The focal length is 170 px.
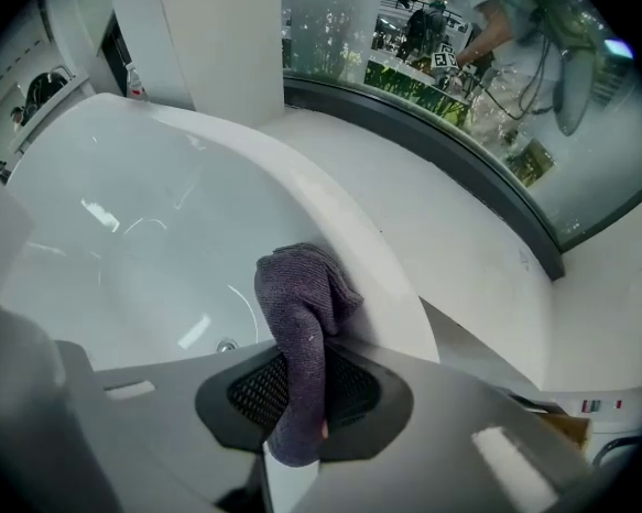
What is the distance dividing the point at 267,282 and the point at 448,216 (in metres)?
0.298

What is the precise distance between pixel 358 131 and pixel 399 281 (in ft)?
1.123

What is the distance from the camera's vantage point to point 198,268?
0.450 m

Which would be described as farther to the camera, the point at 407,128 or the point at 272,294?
the point at 407,128

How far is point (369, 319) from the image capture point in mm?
98

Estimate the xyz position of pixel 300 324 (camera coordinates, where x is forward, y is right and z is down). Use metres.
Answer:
(0.084, -0.011, 0.036)

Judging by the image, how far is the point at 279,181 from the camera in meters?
0.102

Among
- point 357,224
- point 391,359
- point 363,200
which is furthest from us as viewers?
point 363,200

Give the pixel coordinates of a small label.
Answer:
(597, 405)

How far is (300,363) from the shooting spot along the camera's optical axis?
0.083 meters

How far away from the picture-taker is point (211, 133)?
11.2cm

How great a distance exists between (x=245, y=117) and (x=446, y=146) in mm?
394

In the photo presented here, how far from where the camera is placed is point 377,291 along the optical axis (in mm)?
100

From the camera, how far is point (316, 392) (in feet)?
0.272

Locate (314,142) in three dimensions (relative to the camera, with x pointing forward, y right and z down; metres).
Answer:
(0.267, -0.010, -0.206)

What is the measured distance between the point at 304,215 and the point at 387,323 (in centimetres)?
8.5

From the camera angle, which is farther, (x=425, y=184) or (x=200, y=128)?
(x=425, y=184)

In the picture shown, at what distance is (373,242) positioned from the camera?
0.326 ft
